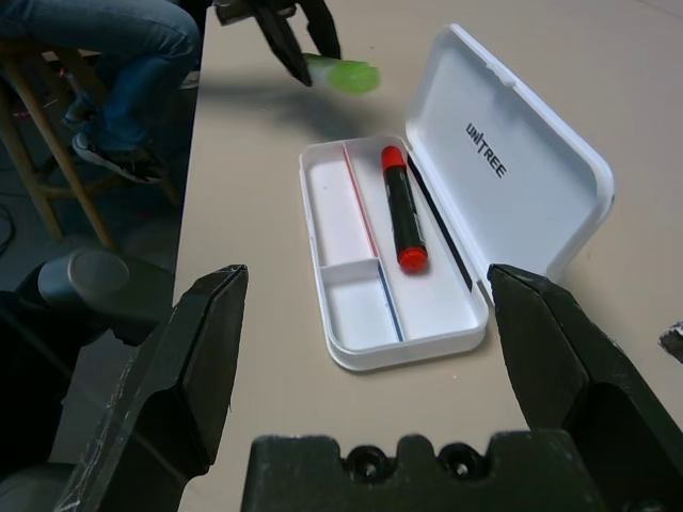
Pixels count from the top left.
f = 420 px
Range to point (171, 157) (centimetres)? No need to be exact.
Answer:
About 141 centimetres.
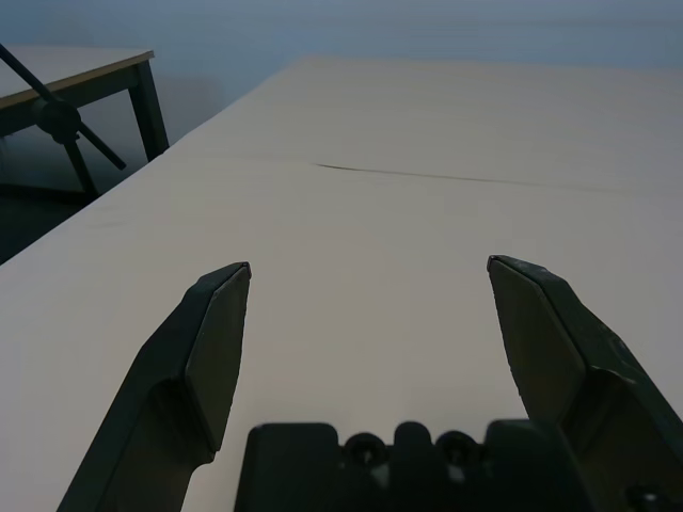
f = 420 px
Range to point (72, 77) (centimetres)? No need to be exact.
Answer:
About 96 centimetres.
